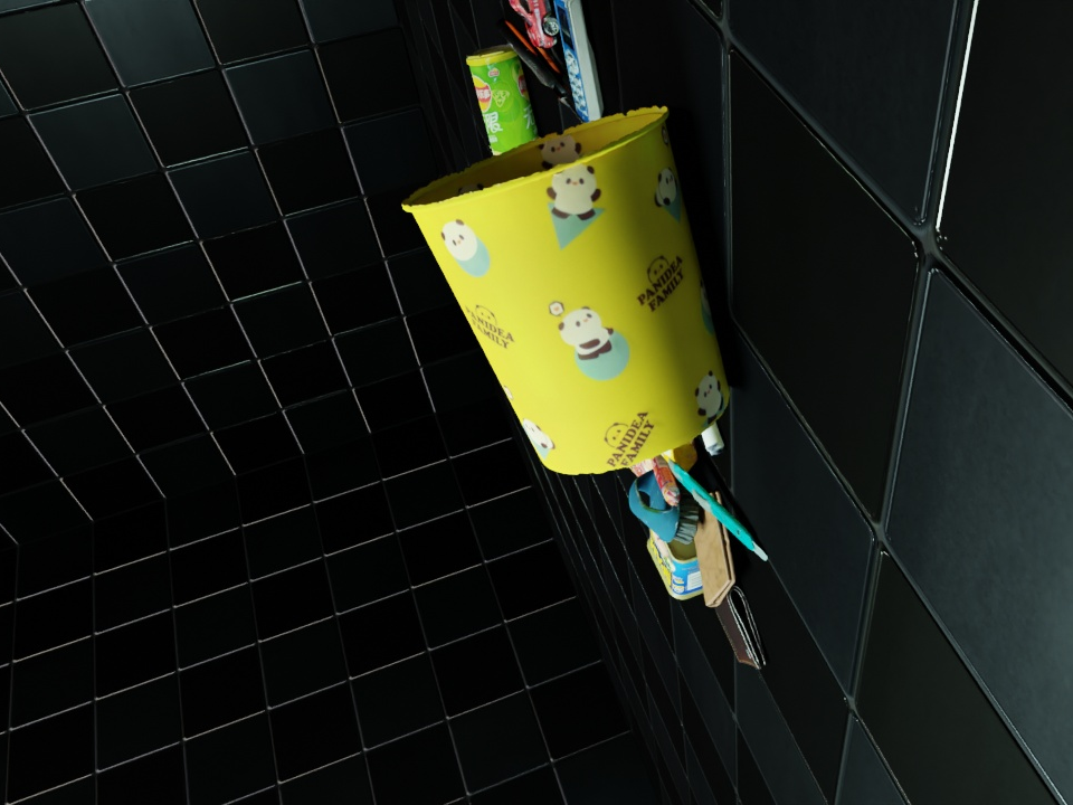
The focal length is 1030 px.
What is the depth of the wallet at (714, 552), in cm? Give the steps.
Edge pixels: (704, 508), (720, 605)
Real size across the line of sight ≈ 10.7 cm
Size in pixels = sqrt((720 - 704)^2 + (605 - 508)^2) = 98 px
Depth = focal length * real size / size in pixels = 1030 * 10.7 / 98 = 112.5 cm
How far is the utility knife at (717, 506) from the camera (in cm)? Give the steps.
Edge pixels: (669, 463), (768, 559)
Real size across the line of sight ≈ 14.1 cm
Size in pixels = sqrt((768 - 669)^2 + (559 - 463)^2) = 138 px
Depth = focal length * real size / size in pixels = 1030 * 14.1 / 138 = 105.2 cm
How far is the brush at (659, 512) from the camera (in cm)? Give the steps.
Edge pixels: (629, 488), (695, 531)
Real size across the line of sight ≈ 9.0 cm
Size in pixels = sqrt((695 - 629)^2 + (531 - 488)^2) = 79 px
Depth = focal length * real size / size in pixels = 1030 * 9.0 / 79 = 117.3 cm
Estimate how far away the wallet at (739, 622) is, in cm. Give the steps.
Edge pixels: (729, 592), (761, 669)
Real size across the line of sight ≈ 9.6 cm
Size in pixels = sqrt((761 - 729)^2 + (669 - 592)^2) = 83 px
Depth = focal length * real size / size in pixels = 1030 * 9.6 / 83 = 119.1 cm
